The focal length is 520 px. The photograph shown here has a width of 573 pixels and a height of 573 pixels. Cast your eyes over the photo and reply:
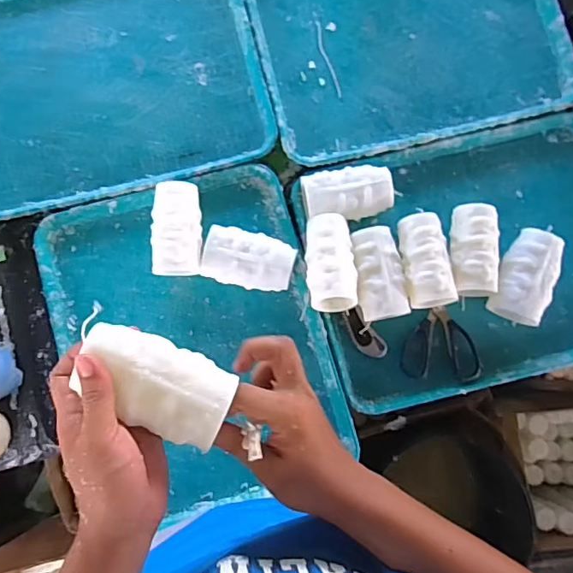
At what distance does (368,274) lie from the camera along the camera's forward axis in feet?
2.224

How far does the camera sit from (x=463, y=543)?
39.6cm

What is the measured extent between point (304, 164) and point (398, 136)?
0.144 meters

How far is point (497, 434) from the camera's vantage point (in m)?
1.096

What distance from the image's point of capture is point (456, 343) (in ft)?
2.310

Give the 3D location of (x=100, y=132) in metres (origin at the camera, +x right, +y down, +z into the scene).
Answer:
(-0.263, -0.217, 0.713)

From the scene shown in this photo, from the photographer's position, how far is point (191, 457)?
2.198 feet

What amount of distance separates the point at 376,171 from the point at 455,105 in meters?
0.173

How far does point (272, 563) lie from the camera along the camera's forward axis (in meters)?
0.399

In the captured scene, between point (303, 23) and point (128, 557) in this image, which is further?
point (303, 23)

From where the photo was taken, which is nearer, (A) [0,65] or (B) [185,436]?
(B) [185,436]

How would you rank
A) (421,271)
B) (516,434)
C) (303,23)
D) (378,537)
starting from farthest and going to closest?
(516,434)
(303,23)
(421,271)
(378,537)

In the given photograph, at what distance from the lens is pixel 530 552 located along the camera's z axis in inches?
41.84

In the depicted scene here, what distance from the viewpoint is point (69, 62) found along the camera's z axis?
72.4 centimetres

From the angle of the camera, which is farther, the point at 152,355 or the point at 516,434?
the point at 516,434

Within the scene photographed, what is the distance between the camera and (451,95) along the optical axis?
763 mm

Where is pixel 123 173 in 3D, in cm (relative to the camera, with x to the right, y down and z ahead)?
(-23.2, -16.0, 71.9)

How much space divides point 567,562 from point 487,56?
106.3 centimetres

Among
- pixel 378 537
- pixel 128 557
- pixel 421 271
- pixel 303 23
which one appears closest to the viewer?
pixel 128 557

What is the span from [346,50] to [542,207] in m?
0.361

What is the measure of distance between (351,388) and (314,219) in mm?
229

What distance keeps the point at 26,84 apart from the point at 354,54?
0.474 m

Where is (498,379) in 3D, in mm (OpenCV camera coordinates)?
(282, 124, 704)
